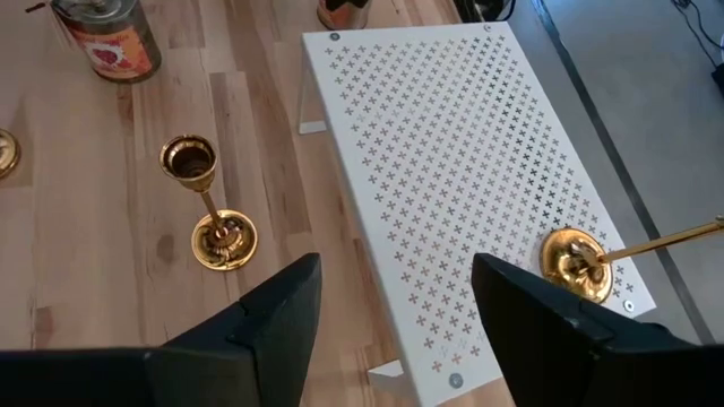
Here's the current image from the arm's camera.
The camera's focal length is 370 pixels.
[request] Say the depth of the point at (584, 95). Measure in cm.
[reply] ~191.7cm
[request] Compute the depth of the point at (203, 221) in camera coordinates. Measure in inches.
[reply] ~15.5in
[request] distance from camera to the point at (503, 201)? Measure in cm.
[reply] ~31.4cm
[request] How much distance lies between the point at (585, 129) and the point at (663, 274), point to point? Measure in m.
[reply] ~0.755m
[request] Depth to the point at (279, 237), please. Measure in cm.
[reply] ~41.4cm
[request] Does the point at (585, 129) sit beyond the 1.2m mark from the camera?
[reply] Yes
